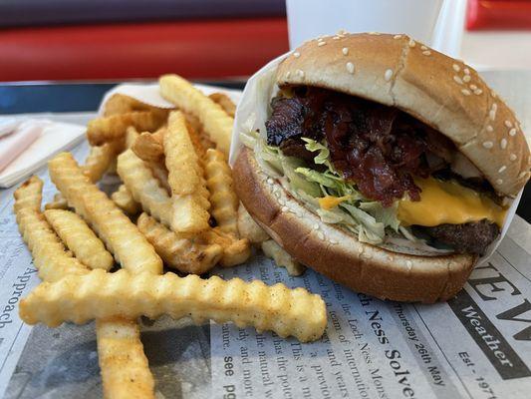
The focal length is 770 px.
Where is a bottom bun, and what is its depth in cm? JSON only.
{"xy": [345, 244], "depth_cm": 30.0}
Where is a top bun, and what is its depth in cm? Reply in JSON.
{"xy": [420, 95], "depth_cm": 27.7}
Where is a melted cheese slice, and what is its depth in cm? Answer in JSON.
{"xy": [448, 205], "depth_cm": 29.4}
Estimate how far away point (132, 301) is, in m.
0.270
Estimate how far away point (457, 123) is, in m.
0.279
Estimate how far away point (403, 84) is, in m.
0.277
